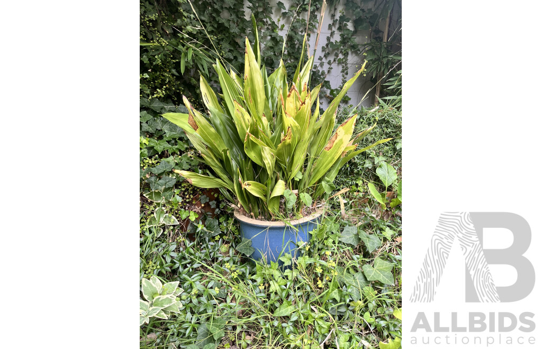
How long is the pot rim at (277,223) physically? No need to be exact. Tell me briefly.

0.4 metres.

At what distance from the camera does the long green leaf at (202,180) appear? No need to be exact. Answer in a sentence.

I'd estimate 1.3 metres.

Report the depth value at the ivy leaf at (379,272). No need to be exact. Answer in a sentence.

The depth is 1.2 metres.

